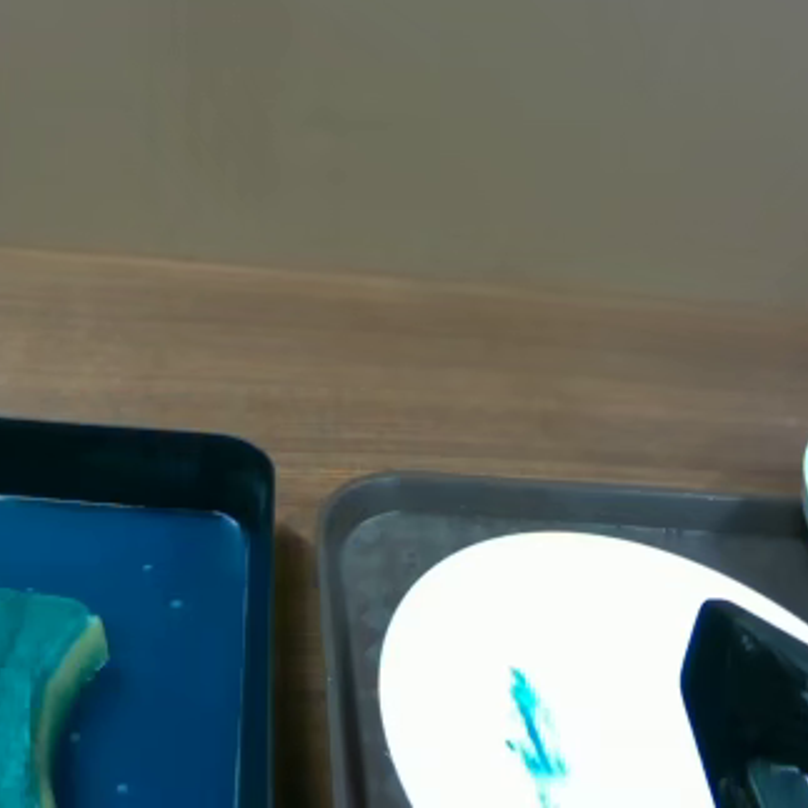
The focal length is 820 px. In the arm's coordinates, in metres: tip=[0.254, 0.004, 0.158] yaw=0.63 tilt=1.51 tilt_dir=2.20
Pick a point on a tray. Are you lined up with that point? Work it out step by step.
Tray: pixel (398, 519)
Going straight down, the gripper lands: below the picture
Offset right in the picture ≈ 0.069 m
Offset up in the picture ≈ 0.223 m
Picture right, in the arm's axes = (cos(yaw), sin(yaw)) = (cos(0.63), sin(0.63)) = (0.808, 0.589)
Picture up, in the arm's axes = (-sin(yaw), cos(yaw)) = (-0.589, 0.808)
Move = offset right · picture right + offset up · picture up = 0.069 · (0.808, 0.589) + 0.223 · (-0.589, 0.808) = (-0.076, 0.221) m
Target = tip + move = (0.254, 0.004) + (-0.076, 0.221) = (0.178, 0.225) m
Length of the move = √((-0.076)² + 0.221²) = 0.234 m
Lined up (within 0.02 m)? 0.234 ≥ 0.02, so no
